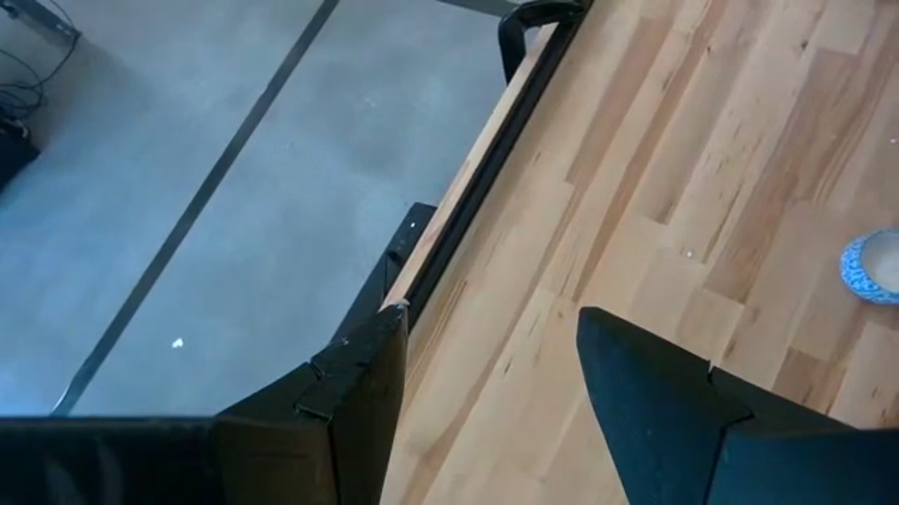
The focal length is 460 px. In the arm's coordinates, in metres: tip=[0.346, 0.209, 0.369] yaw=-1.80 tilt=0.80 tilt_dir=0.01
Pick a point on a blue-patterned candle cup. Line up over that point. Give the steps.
Blue-patterned candle cup: pixel (868, 261)
Where the gripper would land: (558, 428)
Offset right in the picture ~ 0.270 m
Offset up in the picture ~ 0.123 m
Picture right, in the arm's axes = (cos(yaw), sin(yaw)) = (cos(-1.80), sin(-1.80)) = (-0.227, -0.974)
Picture up, in the arm's axes = (-sin(yaw), cos(yaw)) = (0.974, -0.227)
Move = offset right * picture right + offset up * picture up = 0.270 * (-0.227, -0.974) + 0.123 * (0.974, -0.227) = (0.059, -0.291) m
New position = tip + move = (0.346, 0.209) + (0.059, -0.291) = (0.405, -0.082) m
Length of the move = sqrt(0.059**2 + (-0.291)**2) = 0.297 m
Lined up to begin with (within 0.02 m)? 0.297 >= 0.02, so no
